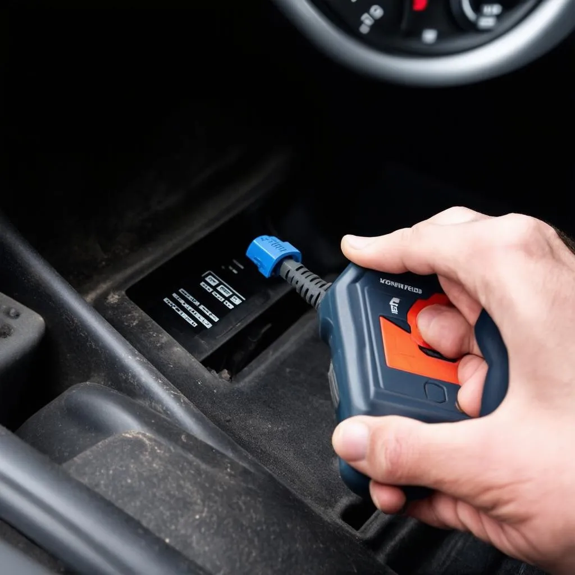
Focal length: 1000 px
0.026 m of clearance, enough for the blue cable connector at [287, 267]? Answer: Yes
